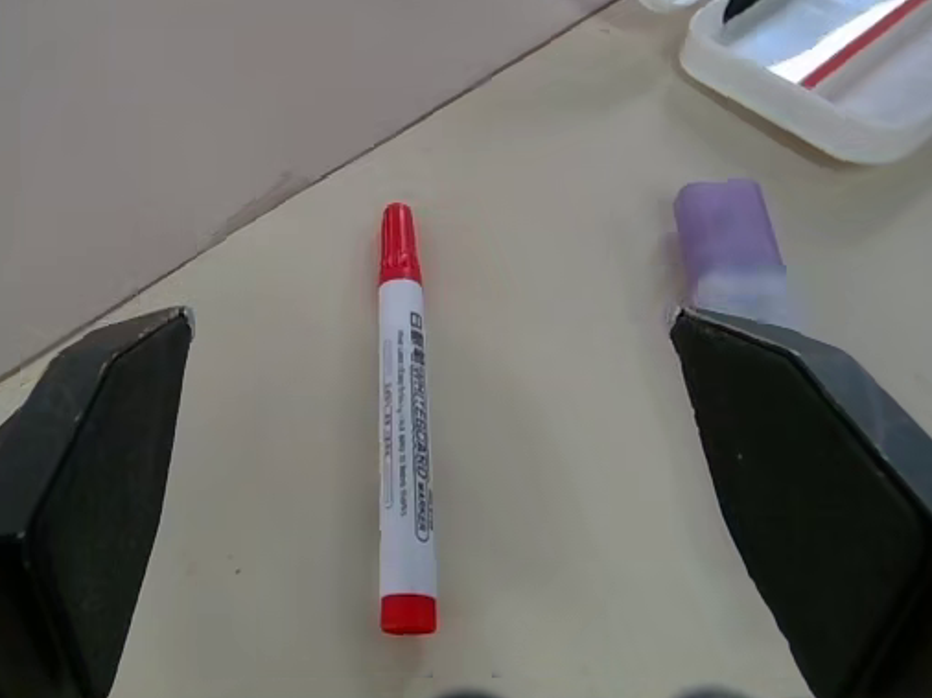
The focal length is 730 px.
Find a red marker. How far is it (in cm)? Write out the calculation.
Position in the image: (404, 415)
Endpoints: (380, 419), (428, 418)
Apparent span = √((428 - 380)² + (419 - 418)²) = 48 px
Actual span ≈ 1.3 cm
Depth = focal length × actual span / apparent span = 730 × 1.3 / 48 = 19.8 cm
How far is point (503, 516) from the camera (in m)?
0.187
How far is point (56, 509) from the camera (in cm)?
6.3
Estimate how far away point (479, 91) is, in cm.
27.9
